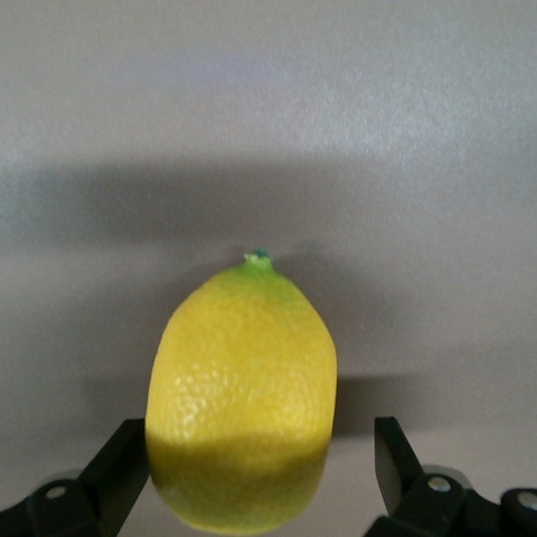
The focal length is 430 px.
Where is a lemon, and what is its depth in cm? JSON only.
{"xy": [241, 408], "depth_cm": 11.3}
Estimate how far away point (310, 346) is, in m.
0.13
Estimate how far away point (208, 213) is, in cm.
15.4
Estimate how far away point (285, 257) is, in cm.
15.7
